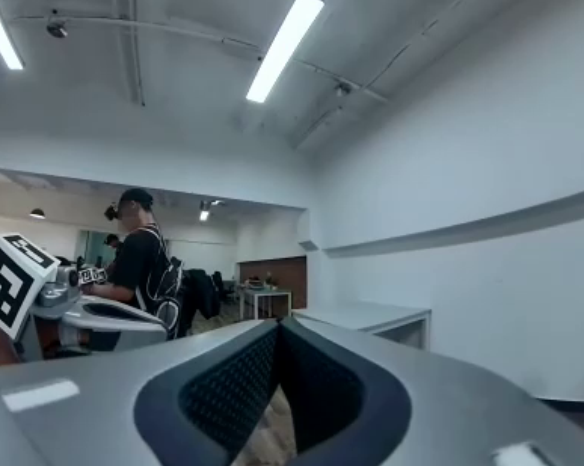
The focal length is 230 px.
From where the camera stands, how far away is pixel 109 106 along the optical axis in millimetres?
2372

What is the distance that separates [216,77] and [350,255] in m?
2.909

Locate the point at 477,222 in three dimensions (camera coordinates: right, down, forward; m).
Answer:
(1.509, -0.052, 1.567)

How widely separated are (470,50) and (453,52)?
0.183 meters

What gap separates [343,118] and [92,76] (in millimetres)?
3494

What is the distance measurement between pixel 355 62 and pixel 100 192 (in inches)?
247.80

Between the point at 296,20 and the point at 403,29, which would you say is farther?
the point at 403,29

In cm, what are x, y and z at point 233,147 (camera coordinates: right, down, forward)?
(-88.3, -128.1, 317.3)

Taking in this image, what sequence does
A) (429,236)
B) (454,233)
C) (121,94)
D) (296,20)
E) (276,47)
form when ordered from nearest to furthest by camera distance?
1. (296,20)
2. (276,47)
3. (454,233)
4. (429,236)
5. (121,94)

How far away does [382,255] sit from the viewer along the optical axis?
2.616 metres

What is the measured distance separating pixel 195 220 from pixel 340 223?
4145 mm

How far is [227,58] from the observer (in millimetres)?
2024

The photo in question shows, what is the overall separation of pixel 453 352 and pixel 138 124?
4519 mm

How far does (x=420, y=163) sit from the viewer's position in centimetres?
200.8

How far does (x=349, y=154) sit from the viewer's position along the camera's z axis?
2992mm

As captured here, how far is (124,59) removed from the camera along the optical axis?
178.0 cm

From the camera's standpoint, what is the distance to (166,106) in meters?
2.709

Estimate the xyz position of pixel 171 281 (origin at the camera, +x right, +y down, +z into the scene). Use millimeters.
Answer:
(-676, 283, 1186)

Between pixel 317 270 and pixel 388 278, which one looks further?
pixel 317 270

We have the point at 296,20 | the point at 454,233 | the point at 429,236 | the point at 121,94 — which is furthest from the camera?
the point at 121,94

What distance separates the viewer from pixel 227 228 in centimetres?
598.6

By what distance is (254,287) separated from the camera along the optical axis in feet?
15.299
